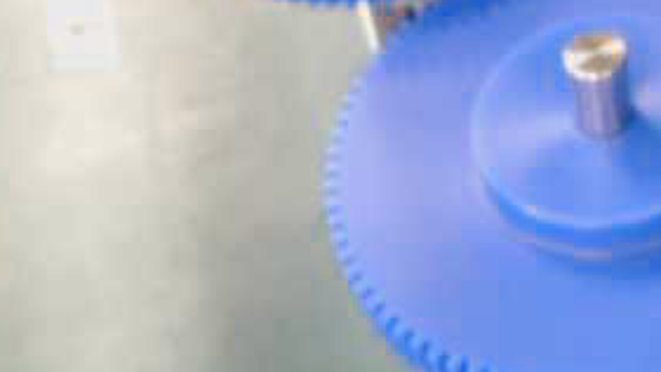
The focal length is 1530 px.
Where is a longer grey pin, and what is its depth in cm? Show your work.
Location: (598, 78)
Opposite edges: (595, 34), (595, 135)
Span in the image = 135 - 34 = 101 px
Real span ≈ 1.9 cm
Depth = focal length * real span / span in the image = 1530 * 1.9 / 101 = 28.8 cm
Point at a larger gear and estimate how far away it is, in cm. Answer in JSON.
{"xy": [624, 182], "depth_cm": 29.5}
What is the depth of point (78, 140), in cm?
40.9
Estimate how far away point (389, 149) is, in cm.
32.0
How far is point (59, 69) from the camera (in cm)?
42.3
